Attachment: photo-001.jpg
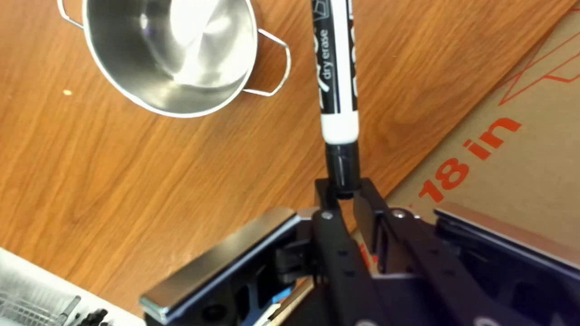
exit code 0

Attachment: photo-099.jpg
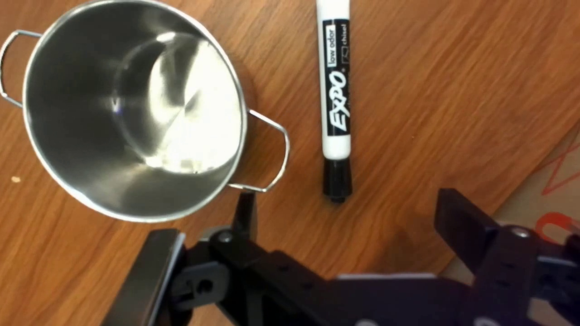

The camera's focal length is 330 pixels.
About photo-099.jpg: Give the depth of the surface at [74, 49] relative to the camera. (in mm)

156 millimeters or so.

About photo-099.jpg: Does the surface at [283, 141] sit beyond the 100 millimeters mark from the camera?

Yes.

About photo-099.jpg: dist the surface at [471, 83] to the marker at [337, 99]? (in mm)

The distance is about 84 millimeters.

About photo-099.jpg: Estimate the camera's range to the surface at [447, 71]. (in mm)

I'd say 200 millimeters.

